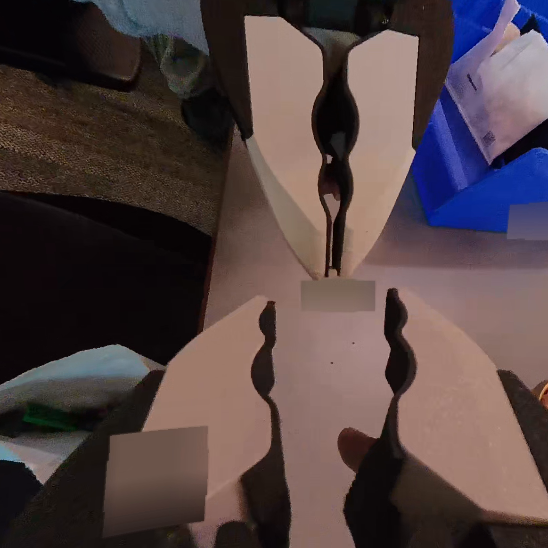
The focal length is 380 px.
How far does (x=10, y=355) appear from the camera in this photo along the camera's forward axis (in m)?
0.299

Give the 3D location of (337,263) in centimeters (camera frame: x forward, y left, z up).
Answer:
(14.4, -2.5, 0.3)

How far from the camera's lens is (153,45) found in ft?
3.220

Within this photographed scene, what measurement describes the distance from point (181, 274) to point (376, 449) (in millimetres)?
238

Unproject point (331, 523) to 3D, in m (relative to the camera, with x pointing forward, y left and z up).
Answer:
(0.184, -0.032, -0.134)

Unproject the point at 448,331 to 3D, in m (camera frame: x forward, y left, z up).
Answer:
(0.098, -0.049, -0.016)

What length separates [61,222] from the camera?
0.361 metres

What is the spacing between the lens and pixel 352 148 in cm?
14.2

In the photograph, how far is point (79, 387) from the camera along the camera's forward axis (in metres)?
0.278

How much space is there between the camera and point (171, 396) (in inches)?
3.38

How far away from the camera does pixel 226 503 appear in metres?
0.062

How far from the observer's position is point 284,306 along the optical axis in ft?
0.772

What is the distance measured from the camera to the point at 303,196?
138 mm
